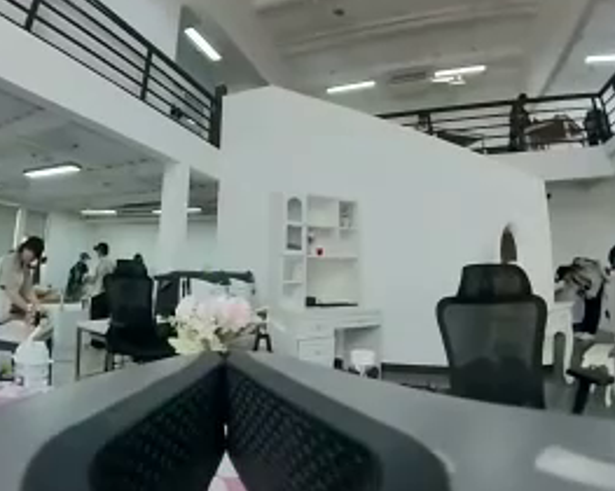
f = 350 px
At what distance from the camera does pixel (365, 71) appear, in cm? The depth is 650.1 cm.
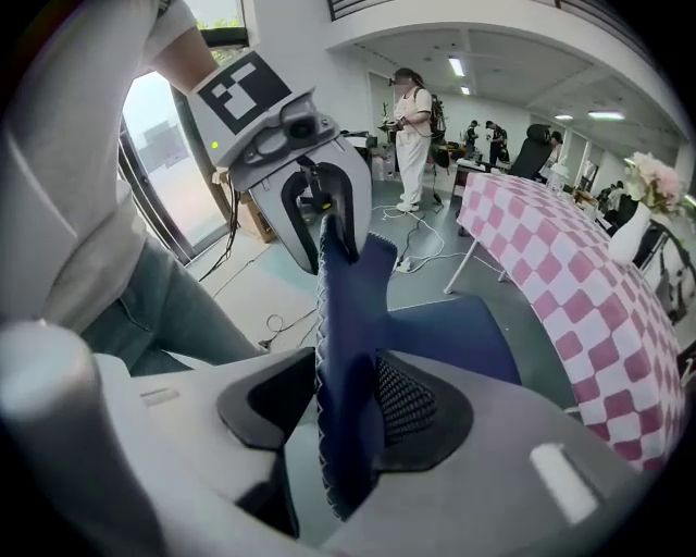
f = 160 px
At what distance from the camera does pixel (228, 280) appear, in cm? The depth is 134.3 cm.
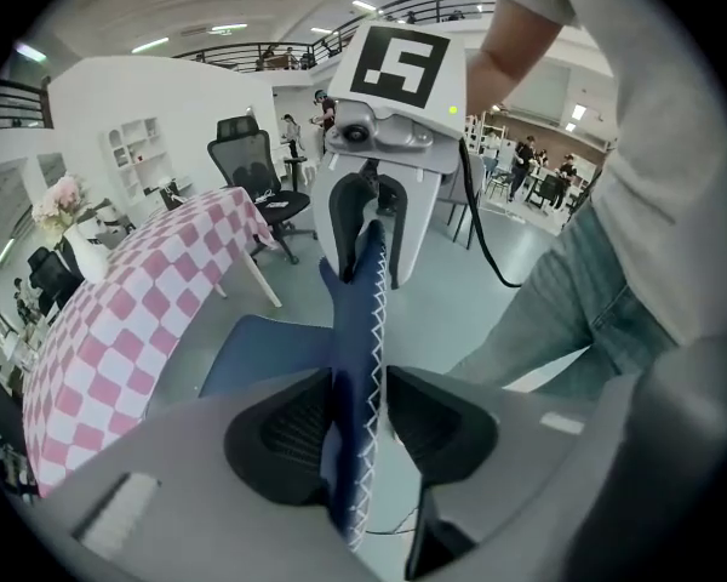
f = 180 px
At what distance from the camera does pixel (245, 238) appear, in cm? The depth is 70.2 cm.
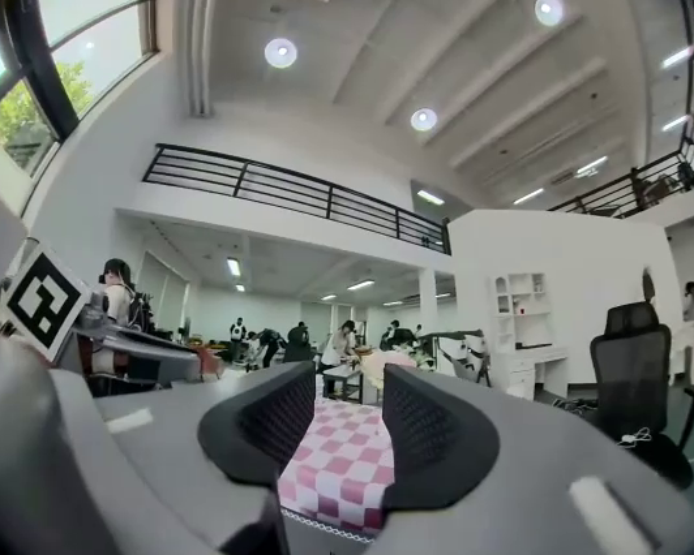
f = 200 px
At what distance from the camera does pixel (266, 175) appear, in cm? The depth is 294.2 cm.
